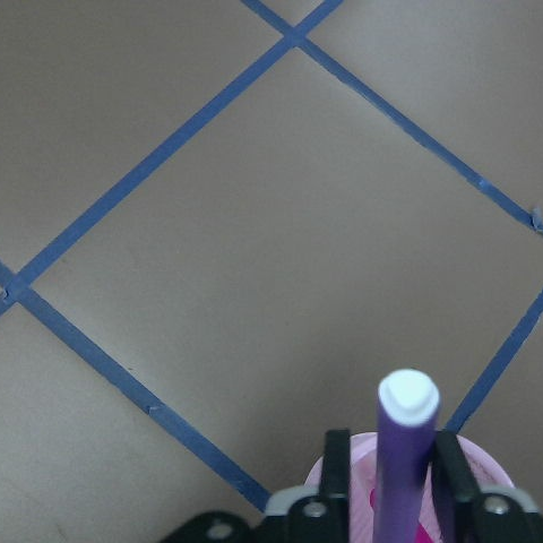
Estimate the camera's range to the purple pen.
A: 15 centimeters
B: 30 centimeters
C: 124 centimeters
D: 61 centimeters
A
